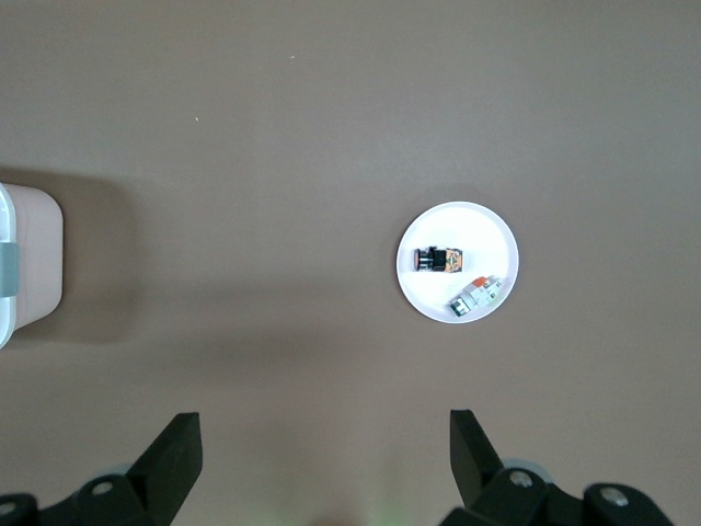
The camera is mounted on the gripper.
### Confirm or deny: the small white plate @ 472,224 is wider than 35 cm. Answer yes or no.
no

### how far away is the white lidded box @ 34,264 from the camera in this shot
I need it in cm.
55.8 cm

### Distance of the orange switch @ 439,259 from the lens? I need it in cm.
62.8 cm

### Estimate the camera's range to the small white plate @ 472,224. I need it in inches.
25.2 in

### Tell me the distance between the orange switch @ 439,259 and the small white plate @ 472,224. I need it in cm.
7.6 cm

